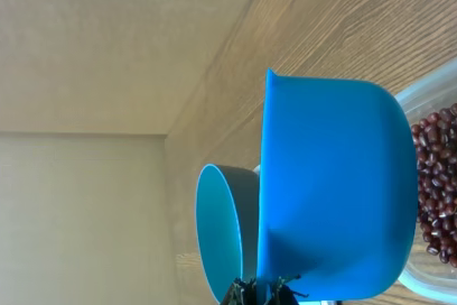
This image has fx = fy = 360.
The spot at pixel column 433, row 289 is 7 cm above the table.
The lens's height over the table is 23 cm.
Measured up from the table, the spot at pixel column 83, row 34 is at 23 cm.
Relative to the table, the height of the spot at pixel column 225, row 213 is 6 cm.
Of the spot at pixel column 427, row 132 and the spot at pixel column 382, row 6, the spot at pixel column 427, row 132 is higher.
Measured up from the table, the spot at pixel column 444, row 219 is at 4 cm.
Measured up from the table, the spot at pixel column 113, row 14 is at 18 cm.
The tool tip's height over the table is 19 cm.
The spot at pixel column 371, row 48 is 0 cm above the table.
